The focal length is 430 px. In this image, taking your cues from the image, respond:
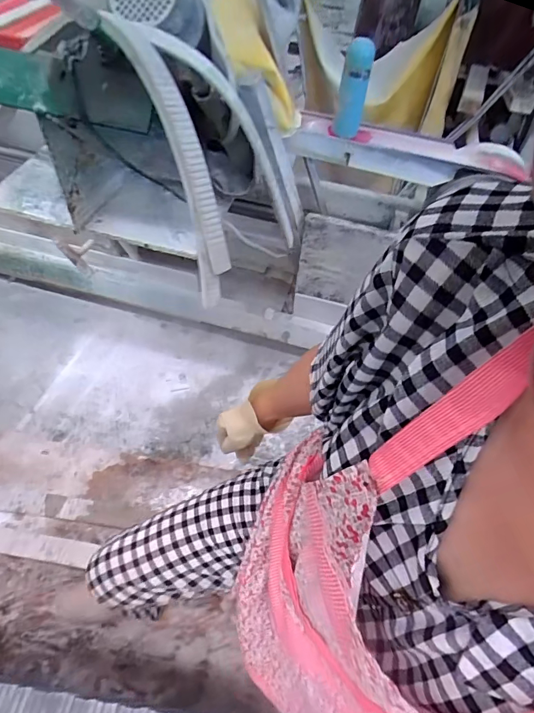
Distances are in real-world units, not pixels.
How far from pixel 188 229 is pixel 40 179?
508 mm

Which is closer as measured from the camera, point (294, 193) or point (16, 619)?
point (16, 619)

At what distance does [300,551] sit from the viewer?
1.481 feet

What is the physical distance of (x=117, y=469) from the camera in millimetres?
1257

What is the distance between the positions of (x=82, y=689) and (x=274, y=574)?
0.71 meters

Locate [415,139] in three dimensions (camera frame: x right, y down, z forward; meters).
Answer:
(0.418, -0.608, 1.220)

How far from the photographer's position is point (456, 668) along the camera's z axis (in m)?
0.23

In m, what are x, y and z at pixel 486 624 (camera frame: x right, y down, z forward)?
(0.108, 0.131, 0.213)

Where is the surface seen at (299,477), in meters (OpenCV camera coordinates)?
(0.039, 0.145, 0.521)

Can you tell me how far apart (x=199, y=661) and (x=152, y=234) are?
96.3 centimetres

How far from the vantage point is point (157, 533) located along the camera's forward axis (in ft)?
1.87

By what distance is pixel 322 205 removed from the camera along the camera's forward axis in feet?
5.49

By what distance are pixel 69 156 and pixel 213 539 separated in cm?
83.9

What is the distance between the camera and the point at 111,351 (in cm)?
207.4

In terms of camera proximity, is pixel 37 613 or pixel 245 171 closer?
pixel 37 613

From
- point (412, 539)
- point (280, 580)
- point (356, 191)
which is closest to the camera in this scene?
point (412, 539)

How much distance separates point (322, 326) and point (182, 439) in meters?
0.74

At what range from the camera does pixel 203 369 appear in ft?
6.41

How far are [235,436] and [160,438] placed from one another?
107.5 cm

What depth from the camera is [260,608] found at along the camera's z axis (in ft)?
1.98

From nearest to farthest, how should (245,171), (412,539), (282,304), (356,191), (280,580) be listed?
1. (412,539)
2. (280,580)
3. (245,171)
4. (356,191)
5. (282,304)

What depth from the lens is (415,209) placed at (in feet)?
5.29

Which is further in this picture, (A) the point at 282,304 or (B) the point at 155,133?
(A) the point at 282,304
